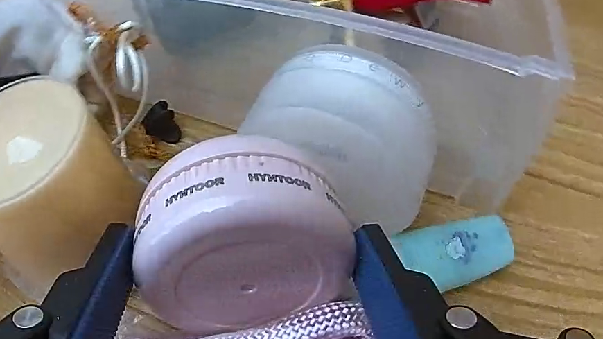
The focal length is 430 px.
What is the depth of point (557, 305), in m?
0.117
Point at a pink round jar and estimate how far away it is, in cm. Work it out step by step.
Location: (242, 256)
Edge pixels: (133, 266), (336, 199)
Size in the image = √((336 - 133)² + (266 - 199)²) = 214 px
Real size ≈ 5.3 cm
Depth = focal length × real size / size in the image = 430 × 5.3 / 214 = 10.6 cm
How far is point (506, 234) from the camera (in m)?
0.129
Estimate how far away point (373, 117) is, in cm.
11.7
